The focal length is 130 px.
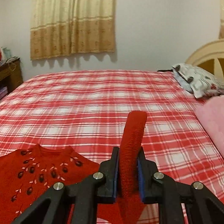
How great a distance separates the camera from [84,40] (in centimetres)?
173.2

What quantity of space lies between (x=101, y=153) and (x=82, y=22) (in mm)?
1920

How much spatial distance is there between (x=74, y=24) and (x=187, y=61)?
5.469ft

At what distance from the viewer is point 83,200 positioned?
5.3cm

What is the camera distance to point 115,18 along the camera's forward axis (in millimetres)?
1572

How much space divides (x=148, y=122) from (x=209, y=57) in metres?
1.012

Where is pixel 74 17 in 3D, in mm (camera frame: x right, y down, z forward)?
(-609, -1415, 1504)

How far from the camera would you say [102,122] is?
57.0 cm

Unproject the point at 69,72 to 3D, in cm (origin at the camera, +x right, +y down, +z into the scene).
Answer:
(-43.7, -39.6, 123.1)

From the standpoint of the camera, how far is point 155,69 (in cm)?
198.3

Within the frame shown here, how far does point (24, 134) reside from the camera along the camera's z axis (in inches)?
19.53

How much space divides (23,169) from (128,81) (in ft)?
3.004

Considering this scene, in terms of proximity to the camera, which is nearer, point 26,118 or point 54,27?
point 26,118

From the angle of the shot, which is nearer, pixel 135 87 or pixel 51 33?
pixel 135 87

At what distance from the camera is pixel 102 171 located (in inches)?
3.24

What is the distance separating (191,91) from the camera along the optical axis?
2.556 ft
